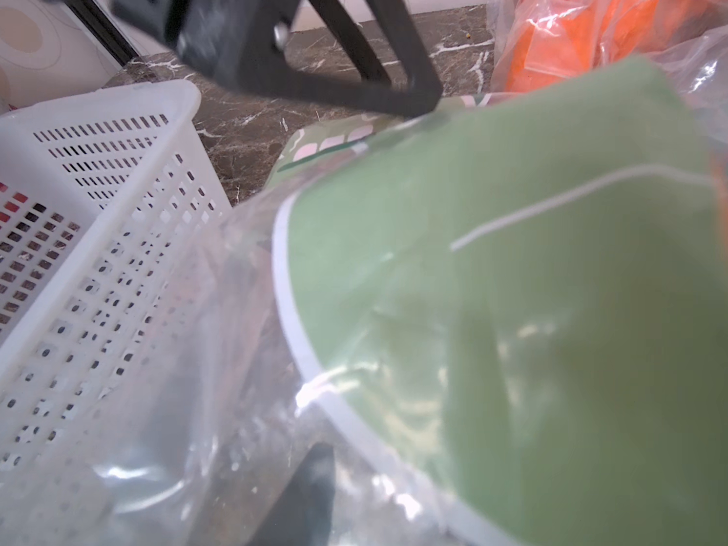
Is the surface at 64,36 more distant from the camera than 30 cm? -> Yes.
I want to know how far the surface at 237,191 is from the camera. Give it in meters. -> Roughly 0.335 m.
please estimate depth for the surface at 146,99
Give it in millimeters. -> Roughly 247 mm.
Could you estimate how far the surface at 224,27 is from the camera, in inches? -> Roughly 3.8 in.
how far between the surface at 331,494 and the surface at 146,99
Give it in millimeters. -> Roughly 282 mm.
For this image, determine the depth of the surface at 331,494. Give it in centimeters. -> Roughly 6.1 cm.
